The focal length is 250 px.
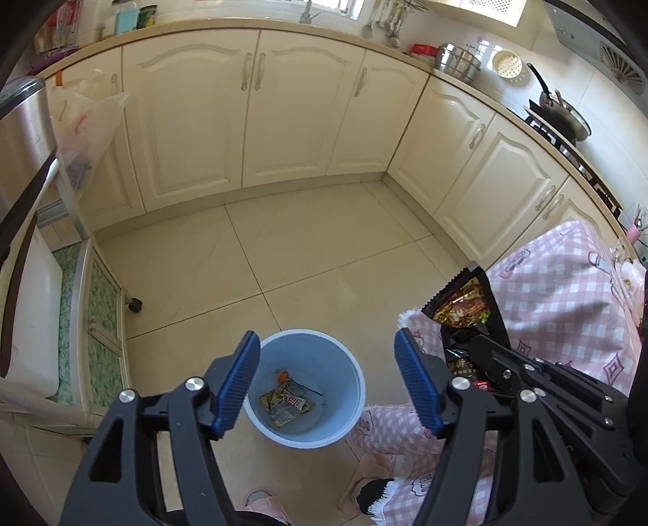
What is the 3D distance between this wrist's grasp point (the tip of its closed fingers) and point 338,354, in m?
0.42

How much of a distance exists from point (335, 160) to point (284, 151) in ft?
0.97

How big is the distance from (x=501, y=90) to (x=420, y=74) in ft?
2.22

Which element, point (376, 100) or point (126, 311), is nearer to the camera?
point (126, 311)

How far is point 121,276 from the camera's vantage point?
0.70 metres

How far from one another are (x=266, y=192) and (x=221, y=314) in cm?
63.0

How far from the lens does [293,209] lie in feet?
3.67

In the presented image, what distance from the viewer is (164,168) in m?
0.71

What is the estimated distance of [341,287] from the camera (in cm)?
92.8

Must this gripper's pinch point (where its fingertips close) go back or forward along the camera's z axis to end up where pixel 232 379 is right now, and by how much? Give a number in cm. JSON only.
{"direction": "back", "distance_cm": 4.8}

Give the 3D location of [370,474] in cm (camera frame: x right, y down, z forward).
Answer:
(12.4, 57.8, 51.8)

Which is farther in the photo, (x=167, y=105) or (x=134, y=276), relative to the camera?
(x=134, y=276)

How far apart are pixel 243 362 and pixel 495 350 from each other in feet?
0.46

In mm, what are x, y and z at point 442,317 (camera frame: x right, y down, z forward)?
(80, 33, 156)

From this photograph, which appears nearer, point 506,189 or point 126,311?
point 126,311

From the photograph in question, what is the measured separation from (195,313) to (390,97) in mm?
1227

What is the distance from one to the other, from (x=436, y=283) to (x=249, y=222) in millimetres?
878

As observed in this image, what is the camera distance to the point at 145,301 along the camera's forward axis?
26.99 inches

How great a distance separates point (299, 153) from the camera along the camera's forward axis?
1003mm

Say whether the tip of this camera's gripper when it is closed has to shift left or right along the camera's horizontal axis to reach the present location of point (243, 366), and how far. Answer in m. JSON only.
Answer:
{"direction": "left", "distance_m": 0.034}

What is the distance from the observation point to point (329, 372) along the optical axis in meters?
0.58

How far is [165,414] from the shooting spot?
6.1 cm

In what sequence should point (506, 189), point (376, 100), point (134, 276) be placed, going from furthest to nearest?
1. point (376, 100)
2. point (506, 189)
3. point (134, 276)

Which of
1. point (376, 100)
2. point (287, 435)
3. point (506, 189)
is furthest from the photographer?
point (376, 100)

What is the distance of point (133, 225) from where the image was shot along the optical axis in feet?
2.64

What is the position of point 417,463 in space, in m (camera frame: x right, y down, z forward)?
(0.184, 0.391, 0.365)

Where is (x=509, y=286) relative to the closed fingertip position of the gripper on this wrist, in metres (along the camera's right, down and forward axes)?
(0.241, -0.013, 0.133)
